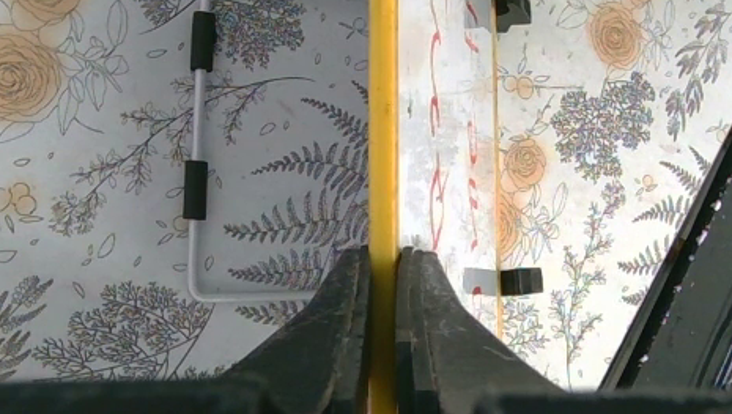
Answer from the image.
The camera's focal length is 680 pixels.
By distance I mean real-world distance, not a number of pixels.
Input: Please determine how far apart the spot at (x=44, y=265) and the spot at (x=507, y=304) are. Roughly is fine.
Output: 23 cm
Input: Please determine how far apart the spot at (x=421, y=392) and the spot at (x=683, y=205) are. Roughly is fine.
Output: 40 cm
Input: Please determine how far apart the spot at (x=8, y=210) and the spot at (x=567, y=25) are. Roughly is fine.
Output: 30 cm
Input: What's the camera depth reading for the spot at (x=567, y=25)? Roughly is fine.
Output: 39 cm
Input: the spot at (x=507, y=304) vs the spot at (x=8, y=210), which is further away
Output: The spot at (x=507, y=304)
